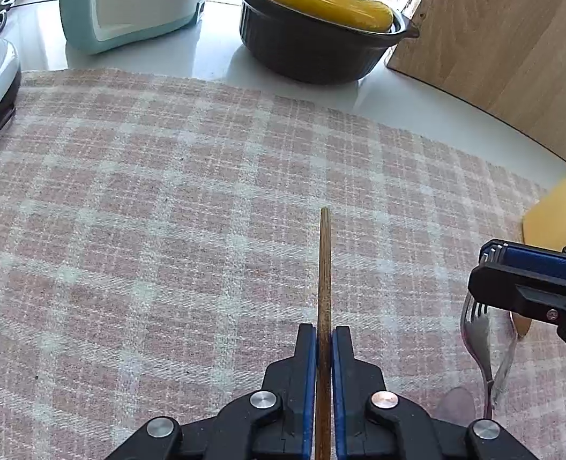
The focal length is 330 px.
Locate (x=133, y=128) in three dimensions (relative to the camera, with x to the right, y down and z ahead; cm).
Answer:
(-11.1, -7.5, 21.9)

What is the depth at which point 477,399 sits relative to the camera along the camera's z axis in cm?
17.5

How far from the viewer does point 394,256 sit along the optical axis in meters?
0.217

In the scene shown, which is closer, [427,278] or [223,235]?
[223,235]

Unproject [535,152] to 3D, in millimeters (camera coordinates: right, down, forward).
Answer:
(388, -130, 394)

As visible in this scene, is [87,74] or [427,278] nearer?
[427,278]

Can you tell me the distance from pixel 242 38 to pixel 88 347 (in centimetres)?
28.8

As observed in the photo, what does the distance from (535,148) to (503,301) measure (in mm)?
453

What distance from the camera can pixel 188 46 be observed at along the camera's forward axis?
0.289m

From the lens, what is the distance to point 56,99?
21.6cm

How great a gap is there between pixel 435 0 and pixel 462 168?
0.677ft

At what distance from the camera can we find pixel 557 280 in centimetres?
9.7

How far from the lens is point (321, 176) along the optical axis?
0.236 m

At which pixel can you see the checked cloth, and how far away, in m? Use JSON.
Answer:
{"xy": [132, 212], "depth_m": 0.187}

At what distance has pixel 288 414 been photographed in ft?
0.240

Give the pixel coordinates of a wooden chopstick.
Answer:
(324, 277)

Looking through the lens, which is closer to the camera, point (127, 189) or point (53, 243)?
point (53, 243)

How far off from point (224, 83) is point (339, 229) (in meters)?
0.162

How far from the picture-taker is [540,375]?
0.638ft
